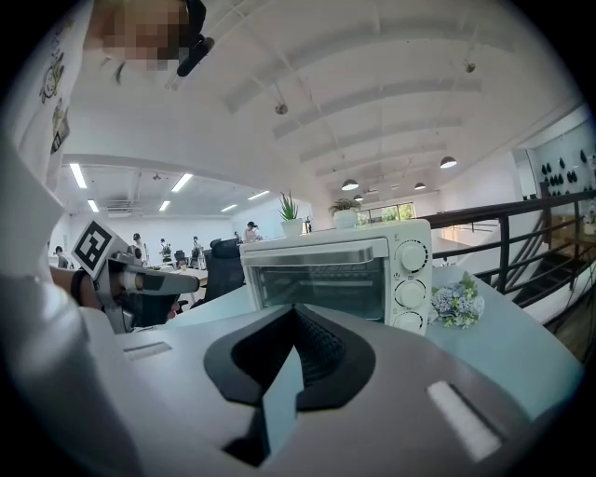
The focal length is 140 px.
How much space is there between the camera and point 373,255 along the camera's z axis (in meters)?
0.214

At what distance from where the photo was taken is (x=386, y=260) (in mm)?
208

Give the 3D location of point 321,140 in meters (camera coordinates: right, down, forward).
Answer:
(0.672, -2.687, 3.440)

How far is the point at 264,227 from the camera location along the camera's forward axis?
526.2 centimetres

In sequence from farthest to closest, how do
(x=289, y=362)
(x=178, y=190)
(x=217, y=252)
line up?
(x=178, y=190) > (x=217, y=252) > (x=289, y=362)

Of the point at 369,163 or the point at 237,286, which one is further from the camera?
the point at 369,163

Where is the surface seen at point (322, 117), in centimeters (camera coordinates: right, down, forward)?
(58.1, -275.6, 266.3)

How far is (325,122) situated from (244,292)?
387.5 centimetres

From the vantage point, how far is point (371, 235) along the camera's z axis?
0.213 meters

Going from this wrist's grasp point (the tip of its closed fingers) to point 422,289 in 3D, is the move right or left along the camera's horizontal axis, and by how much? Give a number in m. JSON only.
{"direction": "right", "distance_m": 0.202}

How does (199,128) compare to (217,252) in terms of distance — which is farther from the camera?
(199,128)

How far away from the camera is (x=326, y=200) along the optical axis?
5640mm

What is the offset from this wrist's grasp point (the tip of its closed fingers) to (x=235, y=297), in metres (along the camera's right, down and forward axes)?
(-0.319, 0.266, 0.559)

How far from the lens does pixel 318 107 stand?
2.397m

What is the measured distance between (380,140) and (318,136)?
1.928 metres

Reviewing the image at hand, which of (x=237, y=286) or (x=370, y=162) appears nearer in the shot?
(x=237, y=286)

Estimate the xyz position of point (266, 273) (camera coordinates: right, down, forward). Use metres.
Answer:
(-0.091, 0.108, 0.400)

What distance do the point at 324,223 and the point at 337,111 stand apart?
382.0 centimetres

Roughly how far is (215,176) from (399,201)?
6.332 metres

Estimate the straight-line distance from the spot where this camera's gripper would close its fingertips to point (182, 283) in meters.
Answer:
0.158

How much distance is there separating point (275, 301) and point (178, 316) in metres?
0.482

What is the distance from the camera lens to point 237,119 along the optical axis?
7.007 feet

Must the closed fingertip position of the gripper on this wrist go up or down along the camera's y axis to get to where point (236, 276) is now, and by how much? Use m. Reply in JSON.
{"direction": "down", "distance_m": 0.271}

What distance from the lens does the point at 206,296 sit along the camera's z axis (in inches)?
42.84

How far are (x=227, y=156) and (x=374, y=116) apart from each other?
3547 mm

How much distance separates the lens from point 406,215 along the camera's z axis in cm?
489.1

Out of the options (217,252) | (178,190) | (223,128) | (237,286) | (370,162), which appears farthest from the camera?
(370,162)
